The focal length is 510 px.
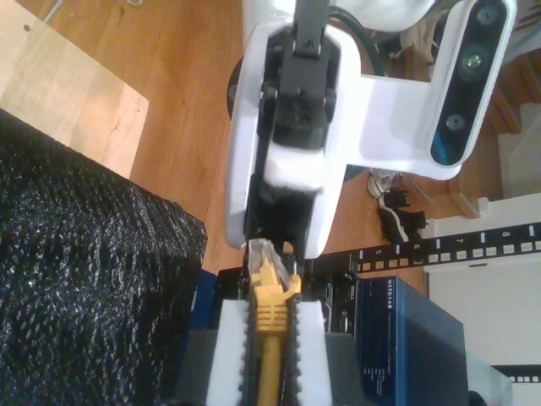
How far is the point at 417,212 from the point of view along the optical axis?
351.0 cm

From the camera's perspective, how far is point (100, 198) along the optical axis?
51.7 cm

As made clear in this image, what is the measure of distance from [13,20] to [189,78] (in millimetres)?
1406

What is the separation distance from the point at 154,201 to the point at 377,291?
26.5 centimetres

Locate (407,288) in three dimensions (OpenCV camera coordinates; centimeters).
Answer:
(14.4, 9.6, 56.7)

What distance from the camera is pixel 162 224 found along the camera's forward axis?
581mm

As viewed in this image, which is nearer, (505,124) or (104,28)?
(104,28)

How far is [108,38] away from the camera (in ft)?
5.449

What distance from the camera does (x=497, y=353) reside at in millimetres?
2922

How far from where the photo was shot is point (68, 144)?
59.7 centimetres

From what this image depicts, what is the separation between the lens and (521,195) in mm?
3692

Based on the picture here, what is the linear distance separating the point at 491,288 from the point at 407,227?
2.093 feet

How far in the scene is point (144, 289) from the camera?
549mm

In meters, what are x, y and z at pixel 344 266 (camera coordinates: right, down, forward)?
(0.076, 0.074, 0.581)

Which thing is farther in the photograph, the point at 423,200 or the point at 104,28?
the point at 423,200

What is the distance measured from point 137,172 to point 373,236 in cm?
177.2

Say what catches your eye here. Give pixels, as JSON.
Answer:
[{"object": "cable", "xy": [270, 339]}, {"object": "clear plug", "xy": [263, 255]}]

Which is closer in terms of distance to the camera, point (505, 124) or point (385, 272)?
point (385, 272)
